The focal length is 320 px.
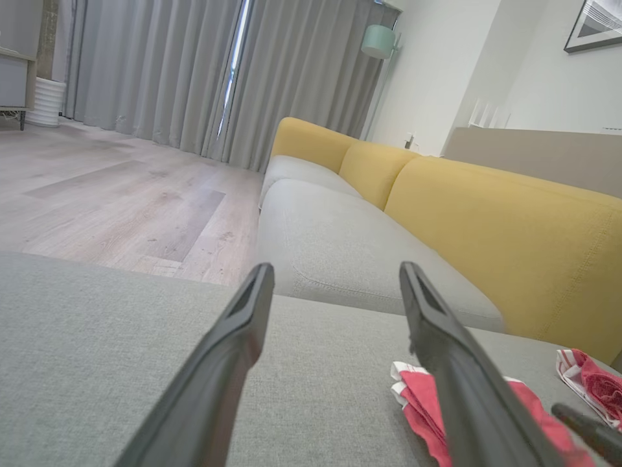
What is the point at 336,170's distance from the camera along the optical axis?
278.6cm

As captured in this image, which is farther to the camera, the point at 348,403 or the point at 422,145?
the point at 422,145

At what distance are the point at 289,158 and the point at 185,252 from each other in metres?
1.428

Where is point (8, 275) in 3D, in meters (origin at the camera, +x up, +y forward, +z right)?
(-0.041, 0.321, -0.299)

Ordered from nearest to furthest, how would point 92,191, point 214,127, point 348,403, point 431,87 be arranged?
point 348,403, point 92,191, point 431,87, point 214,127

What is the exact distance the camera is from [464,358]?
68mm

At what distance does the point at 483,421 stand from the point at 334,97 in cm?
373.3

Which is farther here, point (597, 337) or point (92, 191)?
point (92, 191)

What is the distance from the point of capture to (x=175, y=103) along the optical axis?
328.9cm

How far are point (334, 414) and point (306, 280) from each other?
1.191 ft

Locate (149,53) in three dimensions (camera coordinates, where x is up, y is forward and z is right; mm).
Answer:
(1703, 3126, -1520)

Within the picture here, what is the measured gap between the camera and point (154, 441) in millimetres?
54

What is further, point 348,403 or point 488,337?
point 488,337

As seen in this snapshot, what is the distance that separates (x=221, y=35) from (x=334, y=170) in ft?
5.827

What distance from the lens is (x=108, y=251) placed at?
3.708ft

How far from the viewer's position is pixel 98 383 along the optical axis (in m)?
0.221

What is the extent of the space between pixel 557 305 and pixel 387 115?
258.7 cm

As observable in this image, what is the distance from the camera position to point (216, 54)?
321.4 cm

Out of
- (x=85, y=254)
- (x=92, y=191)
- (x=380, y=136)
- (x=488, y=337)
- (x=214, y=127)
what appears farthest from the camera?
(x=214, y=127)

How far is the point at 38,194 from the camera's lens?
139.3 centimetres

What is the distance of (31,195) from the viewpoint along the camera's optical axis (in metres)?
1.360

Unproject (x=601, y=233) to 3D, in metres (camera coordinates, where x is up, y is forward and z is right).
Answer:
(0.002, 0.622, 0.624)

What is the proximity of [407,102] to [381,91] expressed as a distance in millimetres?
859
